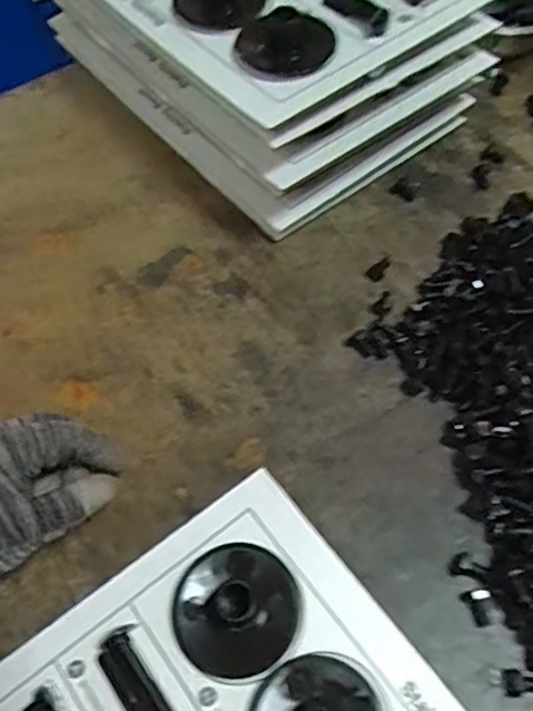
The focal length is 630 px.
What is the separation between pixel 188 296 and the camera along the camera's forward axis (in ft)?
1.60

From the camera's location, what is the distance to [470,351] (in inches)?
17.03

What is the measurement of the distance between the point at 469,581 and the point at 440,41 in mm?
377

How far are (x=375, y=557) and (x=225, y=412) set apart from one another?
0.450ft

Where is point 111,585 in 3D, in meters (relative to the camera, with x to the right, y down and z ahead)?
(-0.090, 0.134, 0.371)

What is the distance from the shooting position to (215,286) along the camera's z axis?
493 millimetres

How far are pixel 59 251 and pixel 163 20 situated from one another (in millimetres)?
193

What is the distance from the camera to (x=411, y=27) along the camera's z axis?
45.7cm

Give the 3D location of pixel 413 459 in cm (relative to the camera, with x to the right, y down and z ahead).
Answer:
(9.8, 6.9, 42.0)

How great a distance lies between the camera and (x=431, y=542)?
1.269ft

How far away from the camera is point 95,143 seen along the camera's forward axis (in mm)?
589

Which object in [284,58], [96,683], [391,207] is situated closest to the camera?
[96,683]

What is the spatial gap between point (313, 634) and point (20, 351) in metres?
0.28

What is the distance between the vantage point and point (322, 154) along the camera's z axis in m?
0.47

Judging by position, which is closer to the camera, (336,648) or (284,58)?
(336,648)

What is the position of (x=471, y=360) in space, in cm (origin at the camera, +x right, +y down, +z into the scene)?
(14.0, 0.3, 43.1)

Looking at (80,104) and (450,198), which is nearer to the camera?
(450,198)

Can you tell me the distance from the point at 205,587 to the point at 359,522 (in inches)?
4.06

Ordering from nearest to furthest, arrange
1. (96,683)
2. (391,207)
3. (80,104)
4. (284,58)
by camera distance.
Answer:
(96,683) → (284,58) → (391,207) → (80,104)

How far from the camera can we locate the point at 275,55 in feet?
1.44

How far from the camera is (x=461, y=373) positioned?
43.0 centimetres

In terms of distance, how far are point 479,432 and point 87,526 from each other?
0.26 metres

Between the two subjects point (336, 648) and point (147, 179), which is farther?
point (147, 179)
